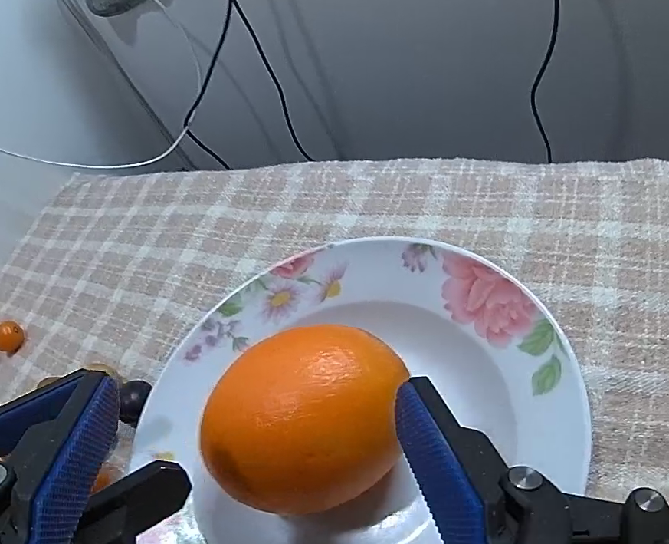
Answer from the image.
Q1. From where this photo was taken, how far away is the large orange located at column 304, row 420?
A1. 134 mm

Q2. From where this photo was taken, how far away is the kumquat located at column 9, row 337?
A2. 303 mm

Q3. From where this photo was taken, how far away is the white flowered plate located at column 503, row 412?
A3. 159 mm

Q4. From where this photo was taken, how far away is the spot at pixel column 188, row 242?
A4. 305 mm

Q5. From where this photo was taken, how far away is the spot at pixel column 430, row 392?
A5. 113 mm

